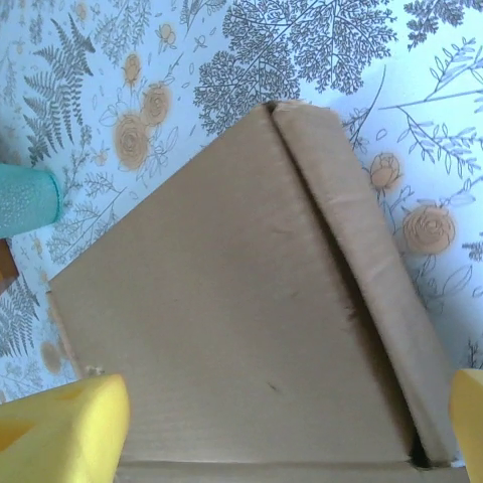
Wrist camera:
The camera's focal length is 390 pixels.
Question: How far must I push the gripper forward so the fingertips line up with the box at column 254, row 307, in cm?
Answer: Around 8.5 centimetres to go.

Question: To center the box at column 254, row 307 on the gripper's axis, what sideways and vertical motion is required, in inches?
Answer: It's 0.6 inches to the left and 1.4 inches down.

